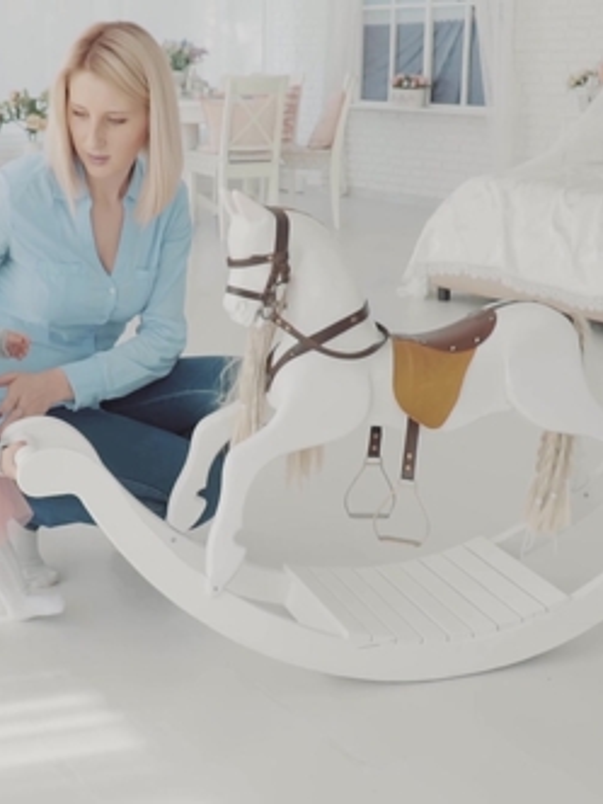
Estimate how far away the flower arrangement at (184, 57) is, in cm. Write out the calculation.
Edges: (164, 51), (207, 51)
True span ≈ 24.2 cm
Span in pixels = 207 − 164 = 43 px
Focal length ≈ 1330 px
Distance = focal length × true span / span in pixels = 1330 × 24.2 / 43 = 748.5 cm
